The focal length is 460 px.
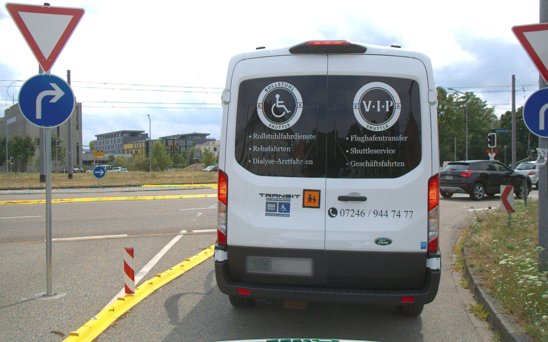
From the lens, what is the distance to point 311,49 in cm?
393

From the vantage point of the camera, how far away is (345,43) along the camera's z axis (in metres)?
3.85

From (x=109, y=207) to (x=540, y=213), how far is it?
1255 cm

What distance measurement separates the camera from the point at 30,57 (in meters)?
5.55

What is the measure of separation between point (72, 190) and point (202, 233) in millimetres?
14145

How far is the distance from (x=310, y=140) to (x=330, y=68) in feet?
2.00

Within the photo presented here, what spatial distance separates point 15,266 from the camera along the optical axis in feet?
22.5

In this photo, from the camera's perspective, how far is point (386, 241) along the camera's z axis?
374 cm

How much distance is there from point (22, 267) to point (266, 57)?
16.6 ft

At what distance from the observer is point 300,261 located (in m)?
3.91

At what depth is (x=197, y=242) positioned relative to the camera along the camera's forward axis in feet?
29.0

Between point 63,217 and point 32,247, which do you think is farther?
point 63,217

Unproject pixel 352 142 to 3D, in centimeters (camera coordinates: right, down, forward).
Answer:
(61, -20, 377)

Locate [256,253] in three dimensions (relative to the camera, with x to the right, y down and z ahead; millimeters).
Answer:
(-181, 675, 3832)

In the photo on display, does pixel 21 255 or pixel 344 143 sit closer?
pixel 344 143

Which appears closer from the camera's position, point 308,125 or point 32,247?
point 308,125

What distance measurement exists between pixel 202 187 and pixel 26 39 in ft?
60.9

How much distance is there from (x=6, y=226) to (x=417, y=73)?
10706mm

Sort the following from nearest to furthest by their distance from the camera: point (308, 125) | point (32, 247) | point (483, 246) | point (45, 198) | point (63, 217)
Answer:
point (308, 125), point (483, 246), point (32, 247), point (63, 217), point (45, 198)

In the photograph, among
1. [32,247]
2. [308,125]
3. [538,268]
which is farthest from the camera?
[32,247]

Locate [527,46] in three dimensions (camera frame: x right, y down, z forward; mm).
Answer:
(3078, -1434, 5700)

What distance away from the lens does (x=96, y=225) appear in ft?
36.6

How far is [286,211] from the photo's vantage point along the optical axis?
12.8ft
